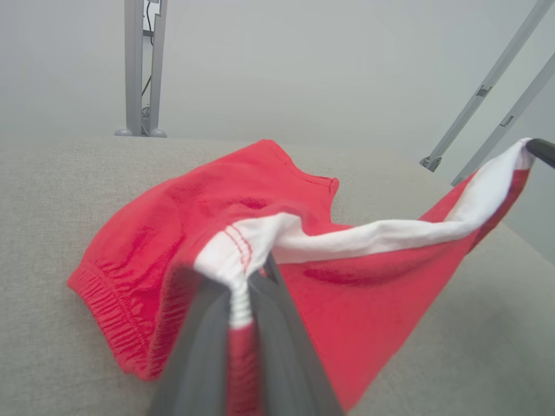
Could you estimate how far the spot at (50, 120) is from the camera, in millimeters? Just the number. 526
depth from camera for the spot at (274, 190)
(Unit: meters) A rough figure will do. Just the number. 0.32
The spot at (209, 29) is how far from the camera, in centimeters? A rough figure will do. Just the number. 57
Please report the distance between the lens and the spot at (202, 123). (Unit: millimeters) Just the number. 692
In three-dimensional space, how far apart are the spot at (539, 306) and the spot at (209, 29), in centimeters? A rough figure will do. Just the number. 69
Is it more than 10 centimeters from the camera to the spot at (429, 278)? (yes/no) Yes.
